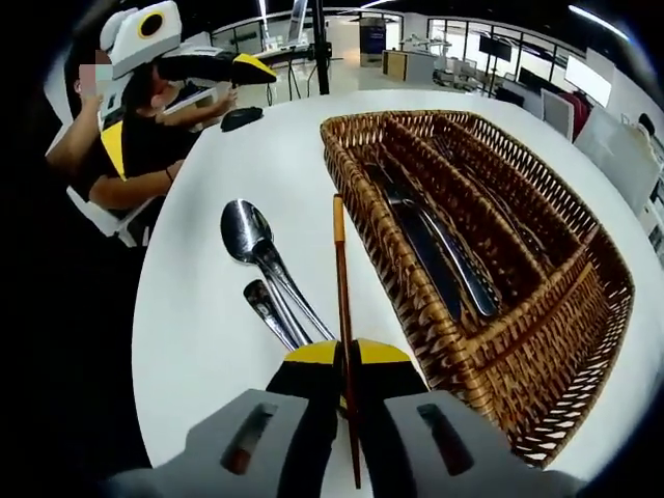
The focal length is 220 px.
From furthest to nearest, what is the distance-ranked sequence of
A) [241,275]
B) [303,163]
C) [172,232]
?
[303,163]
[172,232]
[241,275]

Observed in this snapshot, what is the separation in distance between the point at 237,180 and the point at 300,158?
8.9cm

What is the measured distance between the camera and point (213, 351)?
0.405 ft

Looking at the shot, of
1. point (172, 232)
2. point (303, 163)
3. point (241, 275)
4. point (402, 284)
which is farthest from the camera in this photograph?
point (303, 163)

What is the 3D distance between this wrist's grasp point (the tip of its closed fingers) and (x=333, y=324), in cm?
2.2

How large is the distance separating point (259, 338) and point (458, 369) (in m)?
0.123

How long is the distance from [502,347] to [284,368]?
14.1 centimetres

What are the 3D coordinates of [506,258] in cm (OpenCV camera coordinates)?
(11.8, 1.2, 12.7)

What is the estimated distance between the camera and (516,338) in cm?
11.1

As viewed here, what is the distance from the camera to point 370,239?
15.8cm

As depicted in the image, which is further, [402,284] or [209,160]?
[209,160]

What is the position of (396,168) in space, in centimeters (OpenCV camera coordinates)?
(6.0, -8.3, 23.4)

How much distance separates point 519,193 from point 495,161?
4.6 centimetres

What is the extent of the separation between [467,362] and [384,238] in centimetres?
8.5

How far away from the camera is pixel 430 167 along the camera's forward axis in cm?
19.2

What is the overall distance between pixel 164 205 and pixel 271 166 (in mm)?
177

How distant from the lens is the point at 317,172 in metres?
0.250

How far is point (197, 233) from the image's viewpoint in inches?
7.78

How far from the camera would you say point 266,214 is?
0.209m

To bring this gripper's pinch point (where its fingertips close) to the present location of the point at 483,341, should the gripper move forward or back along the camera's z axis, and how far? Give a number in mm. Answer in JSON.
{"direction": "back", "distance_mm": 48}

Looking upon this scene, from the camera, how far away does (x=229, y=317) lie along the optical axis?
0.141m

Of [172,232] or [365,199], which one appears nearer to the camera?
[365,199]

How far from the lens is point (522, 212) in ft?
0.569

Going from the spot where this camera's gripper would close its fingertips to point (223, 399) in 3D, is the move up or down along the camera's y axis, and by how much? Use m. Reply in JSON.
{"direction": "down", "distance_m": 0.050}

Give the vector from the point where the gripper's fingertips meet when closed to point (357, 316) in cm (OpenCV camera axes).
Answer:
(-0.2, -0.5, 1.5)

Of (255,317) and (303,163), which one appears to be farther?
(303,163)

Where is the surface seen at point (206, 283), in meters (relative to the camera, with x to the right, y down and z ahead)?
(-0.118, 0.036, 0.160)
